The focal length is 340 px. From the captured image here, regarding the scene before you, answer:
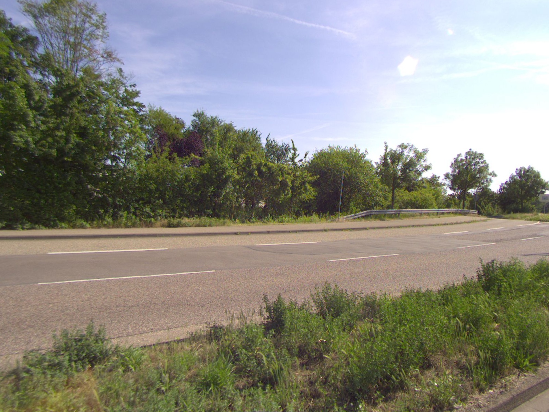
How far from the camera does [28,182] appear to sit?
45.4 ft

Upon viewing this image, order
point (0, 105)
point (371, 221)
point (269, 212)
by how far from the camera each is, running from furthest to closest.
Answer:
1. point (269, 212)
2. point (371, 221)
3. point (0, 105)

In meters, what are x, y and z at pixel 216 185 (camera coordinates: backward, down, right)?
(-18.99, -1.08, -3.25)

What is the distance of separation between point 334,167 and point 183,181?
17346 millimetres

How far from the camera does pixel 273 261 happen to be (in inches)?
308

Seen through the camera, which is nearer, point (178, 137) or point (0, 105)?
point (0, 105)

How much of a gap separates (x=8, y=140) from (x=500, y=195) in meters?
77.9

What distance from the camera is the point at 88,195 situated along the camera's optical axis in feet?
50.6

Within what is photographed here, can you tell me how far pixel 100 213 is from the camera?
50.0 ft

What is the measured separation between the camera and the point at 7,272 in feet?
19.3

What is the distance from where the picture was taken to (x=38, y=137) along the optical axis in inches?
531

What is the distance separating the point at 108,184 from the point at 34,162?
2912mm

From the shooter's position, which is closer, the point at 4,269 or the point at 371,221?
the point at 4,269

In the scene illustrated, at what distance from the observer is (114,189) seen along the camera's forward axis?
631 inches

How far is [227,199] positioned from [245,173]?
2.00 metres

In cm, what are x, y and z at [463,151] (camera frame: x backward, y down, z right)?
(-4456, -690, 2470)

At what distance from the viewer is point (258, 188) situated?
910 inches

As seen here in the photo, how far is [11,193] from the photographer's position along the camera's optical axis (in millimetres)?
13618

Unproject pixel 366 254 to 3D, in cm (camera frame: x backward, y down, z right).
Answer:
(-944, 129, 256)

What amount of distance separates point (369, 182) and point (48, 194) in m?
24.9

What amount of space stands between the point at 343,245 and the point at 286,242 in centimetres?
198

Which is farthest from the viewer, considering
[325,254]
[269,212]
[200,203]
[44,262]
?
[269,212]

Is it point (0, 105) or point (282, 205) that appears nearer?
point (0, 105)
